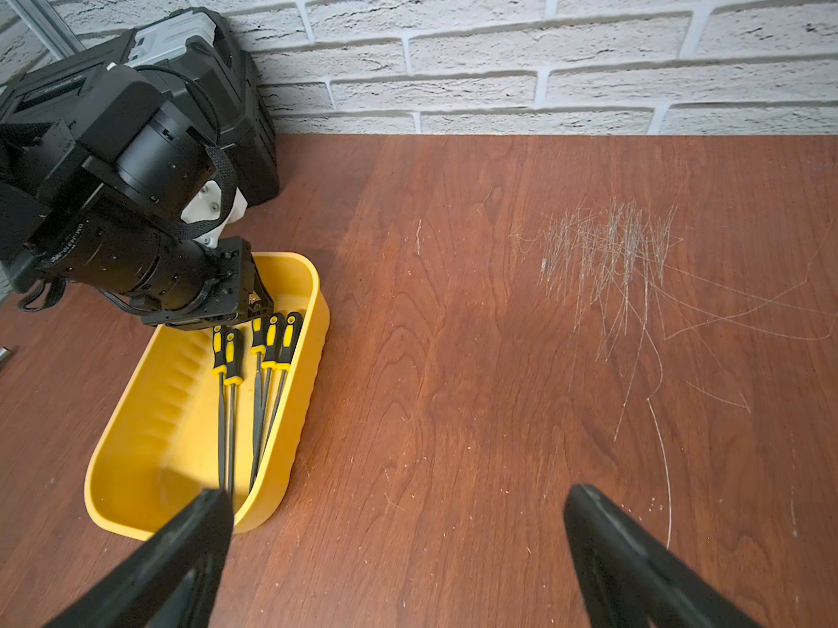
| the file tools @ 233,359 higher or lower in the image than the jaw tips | Higher. |
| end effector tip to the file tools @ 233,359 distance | 0.327 m. |
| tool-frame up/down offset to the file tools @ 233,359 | 0.123 m down. |
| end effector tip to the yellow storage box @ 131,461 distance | 0.341 m. |
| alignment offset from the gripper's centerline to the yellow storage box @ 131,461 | 0.245 m left / 0.171 m down. |
